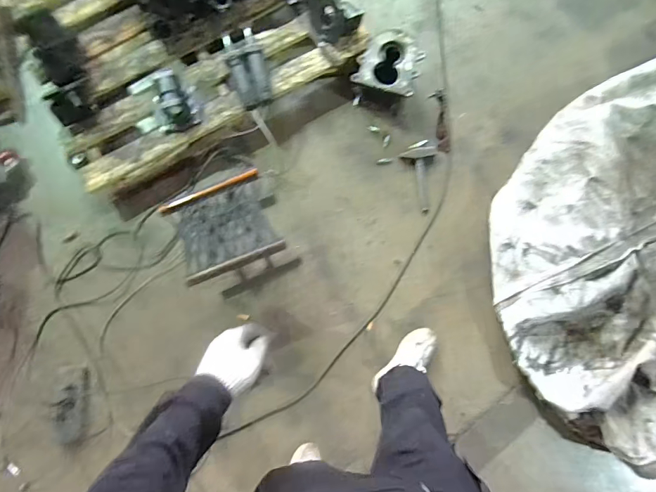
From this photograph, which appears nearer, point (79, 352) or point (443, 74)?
point (79, 352)

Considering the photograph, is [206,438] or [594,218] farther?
[594,218]

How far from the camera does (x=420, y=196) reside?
144.1 centimetres

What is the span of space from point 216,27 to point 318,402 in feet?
4.283

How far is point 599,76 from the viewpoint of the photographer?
5.103 feet

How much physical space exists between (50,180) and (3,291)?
1.305ft

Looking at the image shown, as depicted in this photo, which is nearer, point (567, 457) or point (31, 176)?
point (567, 457)

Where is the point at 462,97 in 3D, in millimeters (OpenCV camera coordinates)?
(495, -545, 1505)

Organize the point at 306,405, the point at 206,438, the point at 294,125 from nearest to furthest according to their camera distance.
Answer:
1. the point at 206,438
2. the point at 306,405
3. the point at 294,125

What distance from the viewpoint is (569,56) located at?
1569 millimetres

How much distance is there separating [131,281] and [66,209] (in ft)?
1.103

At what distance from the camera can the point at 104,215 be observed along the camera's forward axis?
55.19 inches

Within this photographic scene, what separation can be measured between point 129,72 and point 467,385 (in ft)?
5.001

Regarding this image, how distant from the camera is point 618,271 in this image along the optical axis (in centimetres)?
114.6

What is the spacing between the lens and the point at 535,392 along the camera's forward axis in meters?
1.223

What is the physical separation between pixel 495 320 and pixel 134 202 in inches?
49.96

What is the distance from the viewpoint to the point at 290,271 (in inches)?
55.11

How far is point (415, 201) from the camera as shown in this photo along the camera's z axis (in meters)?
1.436

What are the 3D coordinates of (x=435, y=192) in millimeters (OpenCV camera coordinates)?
(379, -187, 1447)

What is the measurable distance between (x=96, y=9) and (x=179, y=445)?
1.547m

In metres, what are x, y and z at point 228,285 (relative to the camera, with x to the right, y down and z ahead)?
(-0.334, 0.133, 1.371)

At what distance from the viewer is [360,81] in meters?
1.356

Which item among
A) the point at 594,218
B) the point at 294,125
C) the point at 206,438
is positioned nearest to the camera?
the point at 206,438
